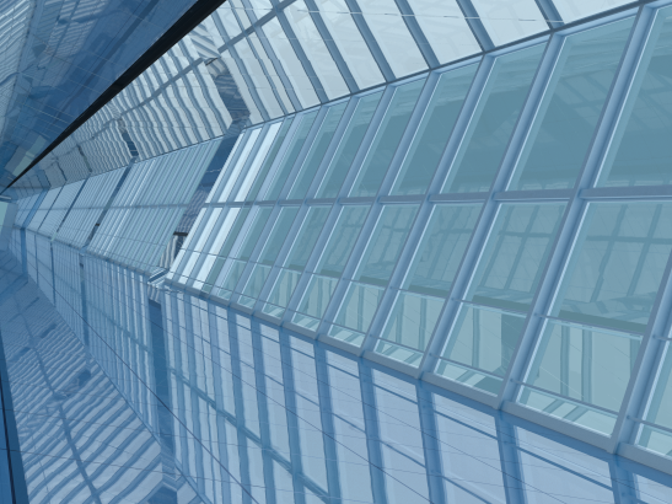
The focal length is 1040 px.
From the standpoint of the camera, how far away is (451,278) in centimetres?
3490

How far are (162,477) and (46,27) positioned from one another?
12.8m

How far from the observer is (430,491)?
590cm

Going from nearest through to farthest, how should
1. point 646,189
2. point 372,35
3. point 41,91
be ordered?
point 646,189 → point 372,35 → point 41,91

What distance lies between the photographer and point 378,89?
19977 millimetres

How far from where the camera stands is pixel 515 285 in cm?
3652

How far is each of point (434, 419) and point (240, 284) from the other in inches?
544

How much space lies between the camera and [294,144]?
41.1 meters

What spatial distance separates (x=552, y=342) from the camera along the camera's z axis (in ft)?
124

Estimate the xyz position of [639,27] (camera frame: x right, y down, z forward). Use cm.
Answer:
(345, -247, 1180)

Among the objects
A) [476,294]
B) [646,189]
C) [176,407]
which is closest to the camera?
[176,407]

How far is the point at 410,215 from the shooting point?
114 feet

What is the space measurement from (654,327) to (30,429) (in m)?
5.87

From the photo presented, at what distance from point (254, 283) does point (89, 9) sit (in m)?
23.9

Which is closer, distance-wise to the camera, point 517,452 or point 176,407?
point 176,407

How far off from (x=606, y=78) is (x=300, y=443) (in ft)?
122

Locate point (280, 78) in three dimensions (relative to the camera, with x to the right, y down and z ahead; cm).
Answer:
(-95, -294, 1830)

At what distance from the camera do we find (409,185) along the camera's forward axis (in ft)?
116

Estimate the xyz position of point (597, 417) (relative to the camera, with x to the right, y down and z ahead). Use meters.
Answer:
(8.81, 5.18, 39.45)

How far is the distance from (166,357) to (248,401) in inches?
82.9

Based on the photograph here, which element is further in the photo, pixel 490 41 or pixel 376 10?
pixel 490 41

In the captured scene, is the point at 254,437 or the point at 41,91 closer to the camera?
the point at 254,437

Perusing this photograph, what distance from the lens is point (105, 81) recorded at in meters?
19.3
